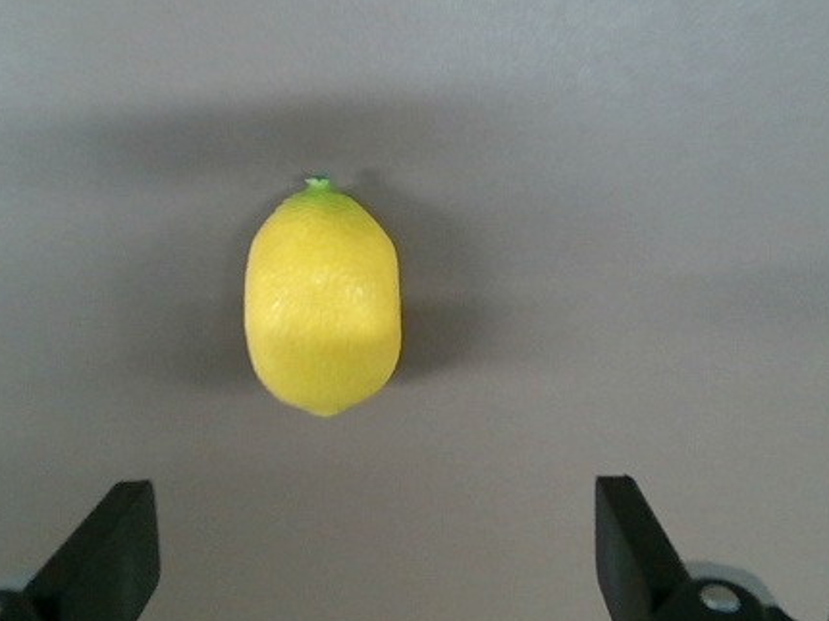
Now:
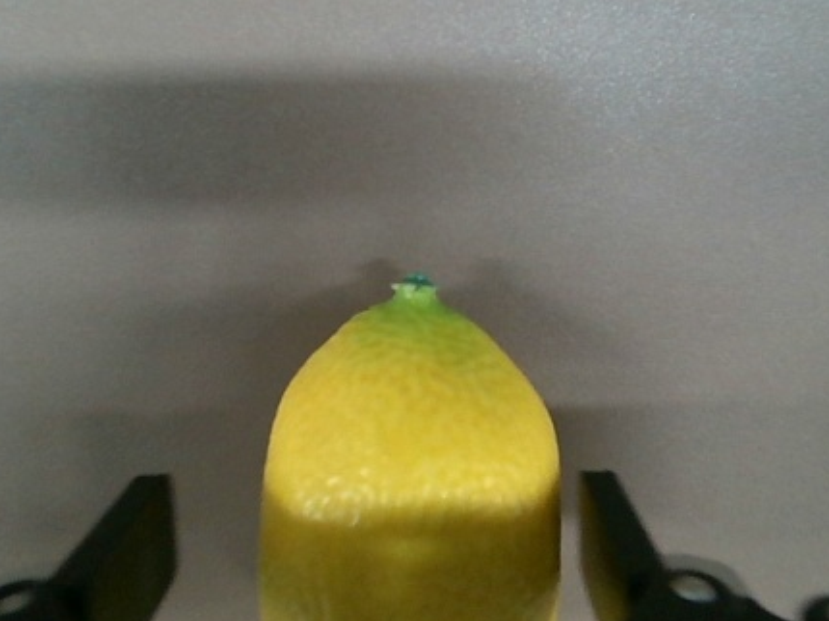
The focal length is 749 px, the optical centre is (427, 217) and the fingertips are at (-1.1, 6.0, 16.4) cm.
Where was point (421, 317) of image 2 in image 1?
[320, 193]
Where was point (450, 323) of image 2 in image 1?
[335, 195]
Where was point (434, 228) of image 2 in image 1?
[334, 148]
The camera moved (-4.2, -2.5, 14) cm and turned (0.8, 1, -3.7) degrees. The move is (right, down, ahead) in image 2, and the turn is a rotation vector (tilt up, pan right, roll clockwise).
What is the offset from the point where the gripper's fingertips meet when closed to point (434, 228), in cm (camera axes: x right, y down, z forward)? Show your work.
Match in image 1: (334, 148)
Lens distortion: small
Corrected for the turn = (334, 148) rotated by (-0.8, -1, 3.7) degrees = (325, 152)
Parallax in x = 325 - 434 = -109 px
Pixels from centre = 325 - 427 = -102 px
Depth = (focal length * move right - pixels from centre * move ahead) / parallax = (749 * (-4.2) - (-102) * 14) / (-109) = (-3145.8 - (-1428)) / (-109) = -1717.8 / (-109) = 15.8 cm
Right of the camera = (x - centre x) * depth / focal length = (434 - 427) * 15.8 / 749 = 0.1 cm
Down from the camera = (y - centre y) * depth / focal length = (228 - 217) * 15.8 / 749 = 0.2 cm
From the fingertips = (right, down, depth) - fingertips = (0.1, 0.2, 15.8) - (-1.1, 6.0, 16.4) = (1.2, -5.8, -0.6) cm
Would the fingertips close on that exact spot? no
